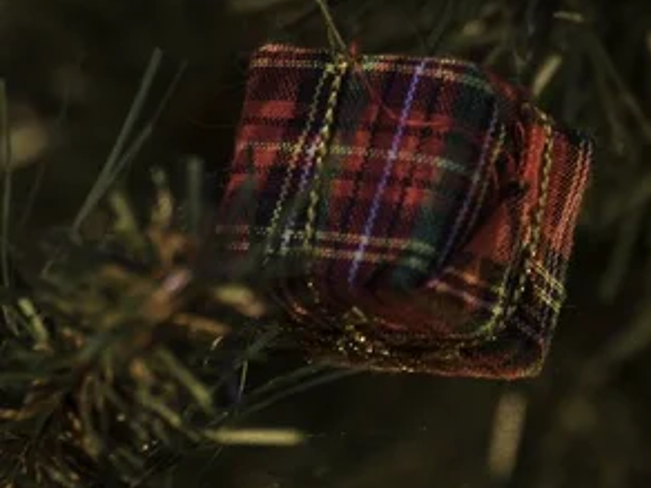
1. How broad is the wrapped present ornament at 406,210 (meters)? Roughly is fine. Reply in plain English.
Width-wise, the wrapped present ornament at 406,210 comes in at 0.03 m.
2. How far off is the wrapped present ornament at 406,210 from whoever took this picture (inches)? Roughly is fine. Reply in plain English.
In camera coordinates, the wrapped present ornament at 406,210 has a depth of 10 in.
